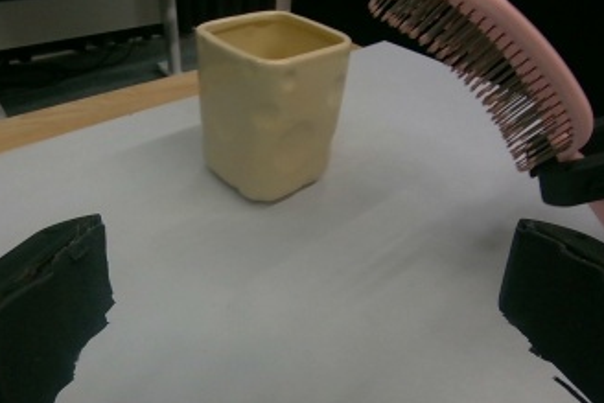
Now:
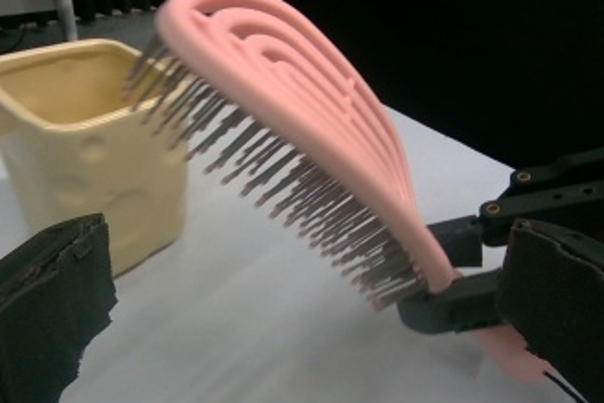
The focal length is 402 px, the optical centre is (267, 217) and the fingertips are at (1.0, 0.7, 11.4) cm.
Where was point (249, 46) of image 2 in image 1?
out of view
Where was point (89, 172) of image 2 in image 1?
[282, 100]
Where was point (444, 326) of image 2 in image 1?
[580, 196]
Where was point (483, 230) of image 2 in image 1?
out of view
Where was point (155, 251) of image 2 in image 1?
[305, 185]
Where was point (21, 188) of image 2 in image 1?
[209, 127]
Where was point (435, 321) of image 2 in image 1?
[573, 190]
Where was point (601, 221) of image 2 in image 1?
out of view
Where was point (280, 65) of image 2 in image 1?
out of view
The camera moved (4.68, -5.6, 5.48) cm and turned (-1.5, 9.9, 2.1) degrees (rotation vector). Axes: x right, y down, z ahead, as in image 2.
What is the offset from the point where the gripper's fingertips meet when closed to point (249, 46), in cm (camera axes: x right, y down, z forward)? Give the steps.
Same point in image 1: out of view, so can't triangulate
Estimated depth: about 9.8 cm
Right of the camera = (x - centre x) * depth / focal length = (249 - 267) * 9.8 / 402 = -0.4 cm
Down from the camera = (y - centre y) * depth / focal length = (46 - 217) * 9.8 / 402 = -4.2 cm
Offset = (right, down, depth) - fingertips = (-0.4, -4.2, 9.8) - (1.0, 0.7, 11.4) = (-1.4, -4.9, -1.6) cm
Would the fingertips close on that exact spot? no
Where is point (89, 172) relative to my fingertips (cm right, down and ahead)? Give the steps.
Same point in image 1: (282, 100)
Lens distortion: small
Corrected for the turn = (282, 100) rotated by (1.5, -9.9, -2.1) degrees = (207, 88)
Parallax in x = 207 - 89 = 118 px
Pixels from centre = 207 - 267 = -60 px
Depth = (focal length * move right - pixels from centre * move ahead) / parallax = (402 * 4.68 - (-60) * 5.48) / 118 = (1881.36 - (-328.8)) / 118 = 2210.16 / 118 = 18.7 cm
Right of the camera = (x - centre x) * depth / focal length = (89 - 267) * 18.7 / 402 = -8.3 cm
Down from the camera = (y - centre y) * depth / focal length = (172 - 217) * 18.7 / 402 = -2.1 cm
Offset = (right, down, depth) - fingertips = (-8.3, -2.1, 18.7) - (1.0, 0.7, 11.4) = (-9.3, -2.8, 7.3) cm
Would the fingertips close on that exact spot? no
